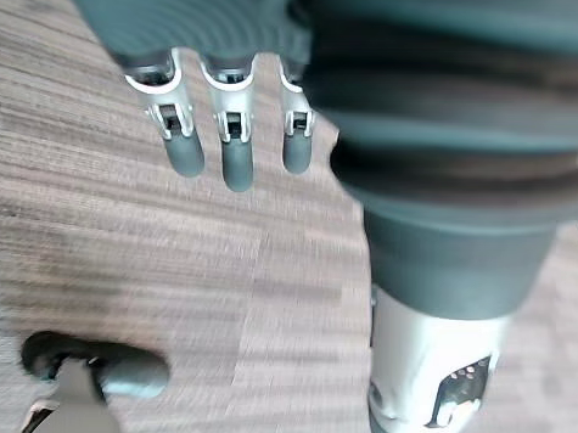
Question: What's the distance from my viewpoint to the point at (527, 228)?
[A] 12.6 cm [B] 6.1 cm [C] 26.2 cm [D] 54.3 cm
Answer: B

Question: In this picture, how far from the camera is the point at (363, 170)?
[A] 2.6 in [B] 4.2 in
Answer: A

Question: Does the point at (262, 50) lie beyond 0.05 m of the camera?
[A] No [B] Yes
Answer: B

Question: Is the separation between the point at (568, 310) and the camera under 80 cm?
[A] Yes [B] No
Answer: B

